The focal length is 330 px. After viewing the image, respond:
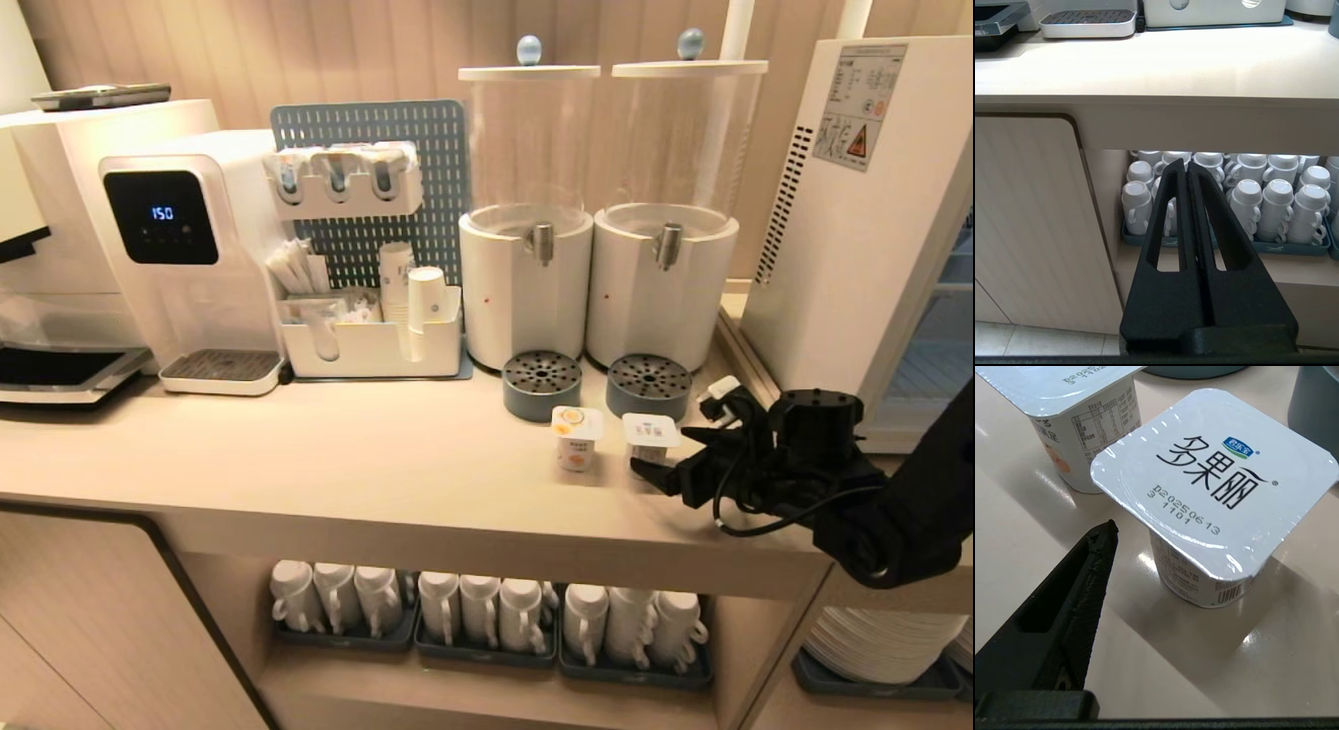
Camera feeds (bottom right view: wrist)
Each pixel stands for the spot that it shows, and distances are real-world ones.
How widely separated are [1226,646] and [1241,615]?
0.015m

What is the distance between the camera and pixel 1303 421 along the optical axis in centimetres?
17.7

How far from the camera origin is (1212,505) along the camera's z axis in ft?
0.355

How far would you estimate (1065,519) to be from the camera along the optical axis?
0.612 ft

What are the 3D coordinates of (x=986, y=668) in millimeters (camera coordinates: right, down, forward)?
(-33, 24, 73)

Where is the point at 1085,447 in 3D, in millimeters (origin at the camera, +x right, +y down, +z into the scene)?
(-31, -45, 157)

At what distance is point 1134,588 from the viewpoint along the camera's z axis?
0.161 metres

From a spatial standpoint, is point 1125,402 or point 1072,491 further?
point 1072,491

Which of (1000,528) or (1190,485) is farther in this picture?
(1000,528)

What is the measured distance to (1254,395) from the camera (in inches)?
8.81

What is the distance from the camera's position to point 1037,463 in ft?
0.692

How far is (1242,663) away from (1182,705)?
0.029 metres

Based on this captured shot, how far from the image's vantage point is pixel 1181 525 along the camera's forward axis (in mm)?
106

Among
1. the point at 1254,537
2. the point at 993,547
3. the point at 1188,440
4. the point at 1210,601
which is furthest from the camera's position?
the point at 993,547

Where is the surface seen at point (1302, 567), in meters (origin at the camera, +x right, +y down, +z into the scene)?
(0.070, 0.010, 0.155)

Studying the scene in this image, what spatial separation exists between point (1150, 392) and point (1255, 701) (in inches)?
7.95

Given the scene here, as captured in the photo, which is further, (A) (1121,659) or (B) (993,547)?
(B) (993,547)

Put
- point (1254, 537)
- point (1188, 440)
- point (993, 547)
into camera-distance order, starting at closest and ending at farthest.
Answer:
point (1254, 537) → point (1188, 440) → point (993, 547)

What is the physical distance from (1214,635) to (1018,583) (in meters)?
0.095

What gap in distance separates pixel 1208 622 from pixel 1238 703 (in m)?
0.035

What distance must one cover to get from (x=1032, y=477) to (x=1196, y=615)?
0.408 feet

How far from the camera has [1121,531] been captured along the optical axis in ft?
0.586

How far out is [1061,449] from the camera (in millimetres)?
159
